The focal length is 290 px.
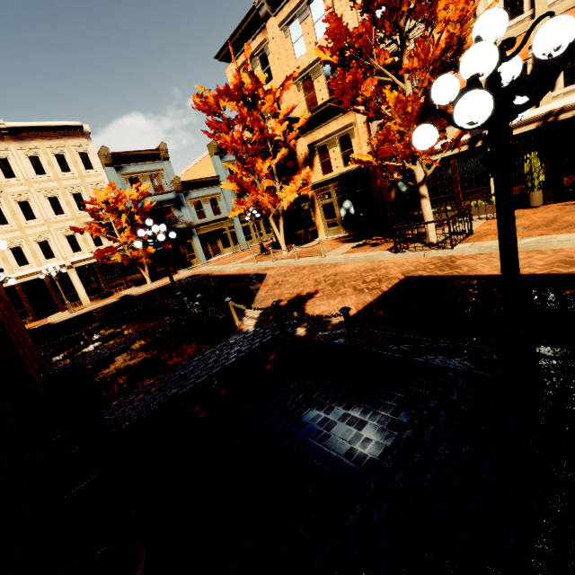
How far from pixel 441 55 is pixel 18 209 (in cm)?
2701

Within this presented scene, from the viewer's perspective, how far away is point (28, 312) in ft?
69.7

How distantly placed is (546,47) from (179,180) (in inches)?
1131

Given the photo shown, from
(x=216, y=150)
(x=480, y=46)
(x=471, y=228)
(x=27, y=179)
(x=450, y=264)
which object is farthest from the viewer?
(x=216, y=150)

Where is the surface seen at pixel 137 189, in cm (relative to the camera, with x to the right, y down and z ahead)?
(-1224, -800, 2338)

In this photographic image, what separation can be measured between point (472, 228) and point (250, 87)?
14.7m

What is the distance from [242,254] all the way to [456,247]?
20.1 meters

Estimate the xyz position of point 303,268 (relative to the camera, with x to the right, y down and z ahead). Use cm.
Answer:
(76, -93, 1391)

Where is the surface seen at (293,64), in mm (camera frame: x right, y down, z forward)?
(368, -14051, 18094)

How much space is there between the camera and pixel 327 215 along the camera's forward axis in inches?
808

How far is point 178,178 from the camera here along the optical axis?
26.8m

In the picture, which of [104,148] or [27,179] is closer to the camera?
[27,179]

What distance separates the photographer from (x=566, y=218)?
9.28m

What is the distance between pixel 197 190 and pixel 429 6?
24632 millimetres

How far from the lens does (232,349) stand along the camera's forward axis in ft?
21.9

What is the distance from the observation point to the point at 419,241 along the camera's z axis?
1201 cm

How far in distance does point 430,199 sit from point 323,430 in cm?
1546

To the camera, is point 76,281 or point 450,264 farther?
point 76,281

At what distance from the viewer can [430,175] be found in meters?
15.1

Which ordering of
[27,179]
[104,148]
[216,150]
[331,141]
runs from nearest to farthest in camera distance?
[331,141]
[27,179]
[104,148]
[216,150]

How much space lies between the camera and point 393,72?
966 cm

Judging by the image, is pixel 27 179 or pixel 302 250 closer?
pixel 302 250

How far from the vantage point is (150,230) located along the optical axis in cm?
1027
